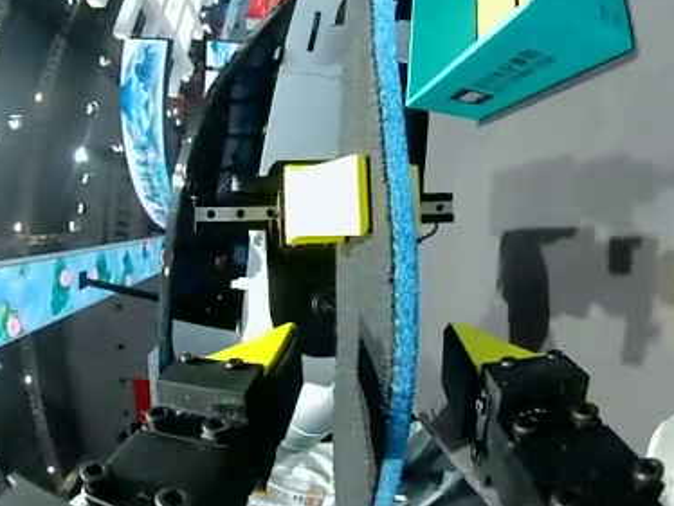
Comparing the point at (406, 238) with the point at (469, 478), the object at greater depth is the point at (469, 478).
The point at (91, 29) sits 441.2 centimetres from the camera.
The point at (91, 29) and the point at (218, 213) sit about 669.9 centimetres from each other.
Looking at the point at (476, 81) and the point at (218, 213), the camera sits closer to the point at (218, 213).
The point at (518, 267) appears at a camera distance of 48.9 centimetres.
